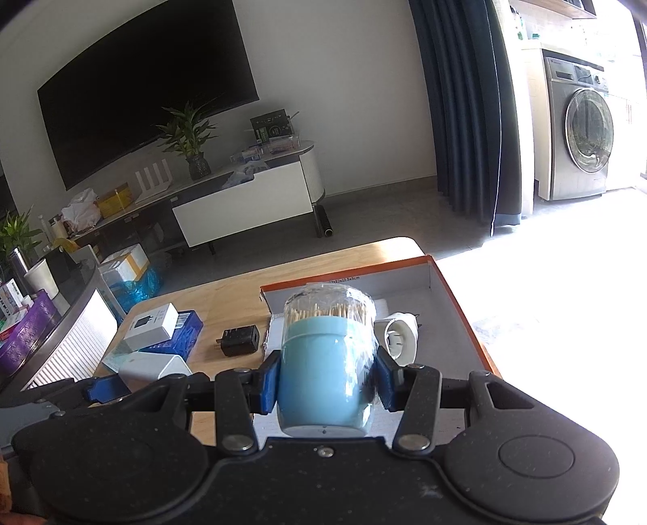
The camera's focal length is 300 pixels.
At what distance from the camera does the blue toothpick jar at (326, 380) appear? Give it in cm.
10.2 cm

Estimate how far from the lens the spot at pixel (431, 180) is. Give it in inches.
62.3 in

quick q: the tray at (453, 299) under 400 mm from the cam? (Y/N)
Y

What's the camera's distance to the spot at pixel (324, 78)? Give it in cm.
125.4 cm

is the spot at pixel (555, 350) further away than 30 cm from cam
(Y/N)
Y

